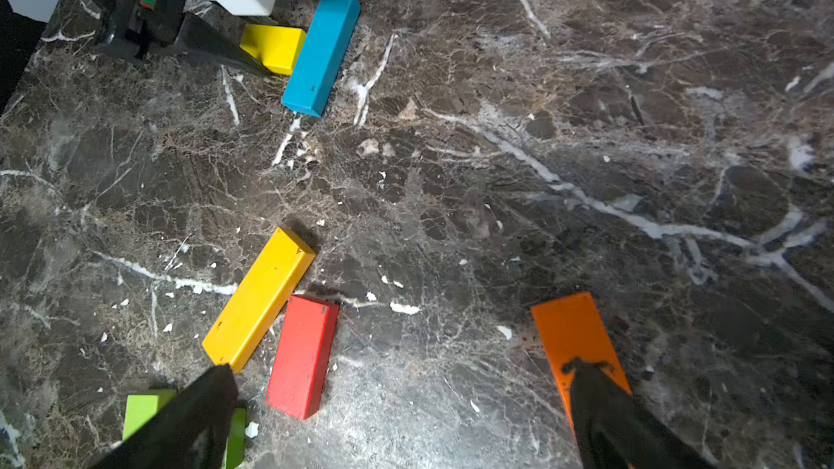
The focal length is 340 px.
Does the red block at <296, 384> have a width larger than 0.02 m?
Yes.

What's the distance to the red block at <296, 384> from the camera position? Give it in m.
0.198 m.

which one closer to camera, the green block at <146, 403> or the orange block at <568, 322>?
The orange block.

